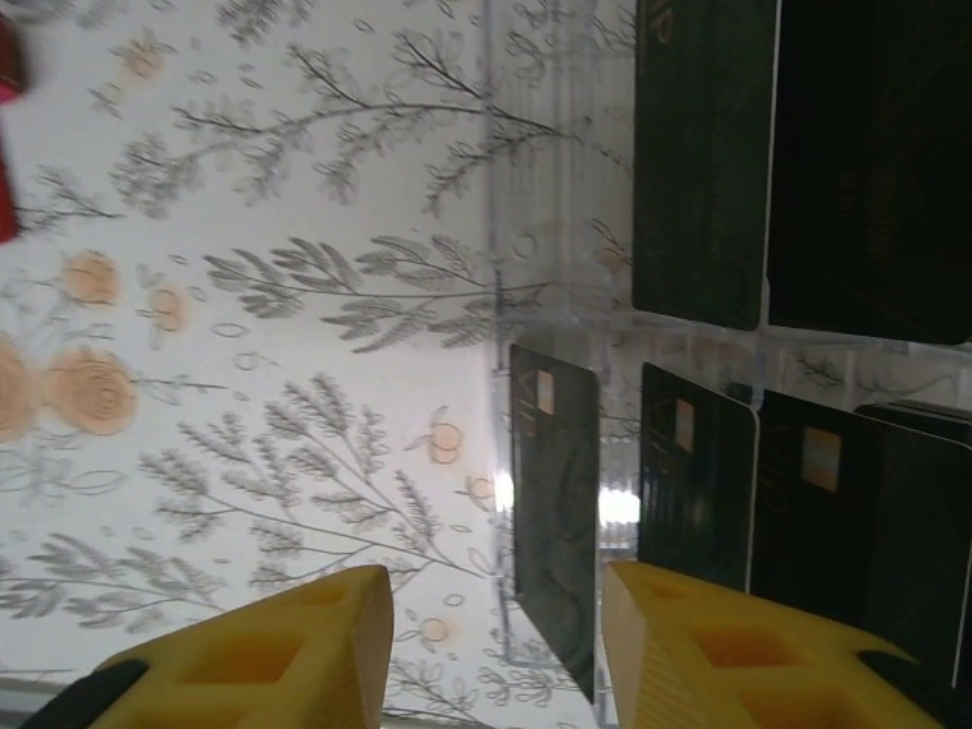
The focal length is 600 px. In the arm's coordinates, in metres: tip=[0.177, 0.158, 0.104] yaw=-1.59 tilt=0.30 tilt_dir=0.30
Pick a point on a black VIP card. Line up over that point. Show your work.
Black VIP card: at (555, 406)
Spot straight below the gripper: (519, 443)
Error right in the picture ≈ 0.010 m
Error up in the picture ≈ 0.015 m
Picture right, in the arm's axes = (cos(yaw), sin(yaw)) = (cos(-1.59), sin(-1.59)) = (-0.019, -1.000)
Picture up, in the arm's axes = (-sin(yaw), cos(yaw)) = (1.000, -0.019)
Move = error right × picture right + error up × picture up = 0.010 × (-0.019, -1.000) + 0.015 × (1.000, -0.019) = (0.015, -0.010) m
Target = tip + move = (0.177, 0.158) + (0.015, -0.010) = (0.192, 0.148) m
Distance to move = √(0.015² + (-0.010)²) = 0.018 m
Lined up already (within 0.02 m)? 0.018 < 0.02, so yes
